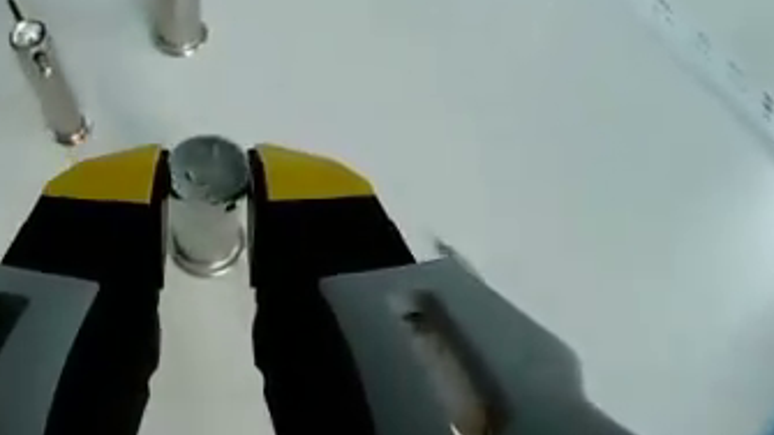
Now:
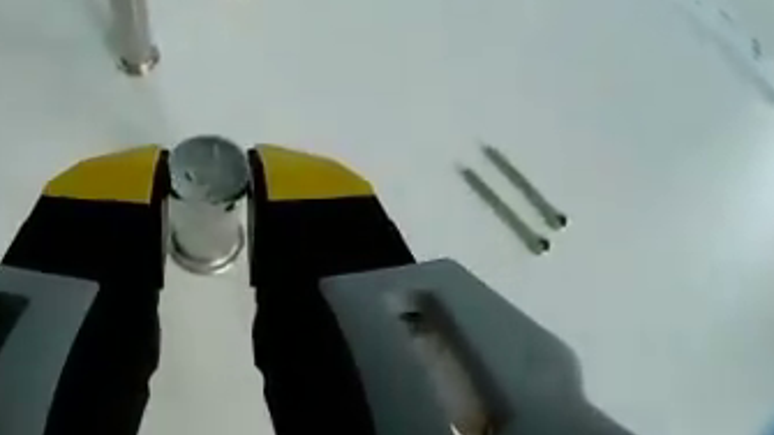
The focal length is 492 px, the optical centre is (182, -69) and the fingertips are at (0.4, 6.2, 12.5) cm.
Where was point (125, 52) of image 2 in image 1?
[54, 124]
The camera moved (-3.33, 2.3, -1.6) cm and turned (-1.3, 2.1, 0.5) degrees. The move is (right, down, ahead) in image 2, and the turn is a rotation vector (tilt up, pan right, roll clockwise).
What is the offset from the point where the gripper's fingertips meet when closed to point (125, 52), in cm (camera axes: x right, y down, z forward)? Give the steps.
Match in image 1: (54, 124)
Lens distortion: too large to triangulate
Estimated depth: about 19.3 cm
Right of the camera: about -2.3 cm
Down from the camera: about 4.9 cm
Offset = (right, down, depth) - fingertips = (-2.3, 4.9, 19.3) - (0.4, 6.2, 12.5) = (-2.7, -1.3, 6.8) cm
Would the fingertips close on that exact spot? no
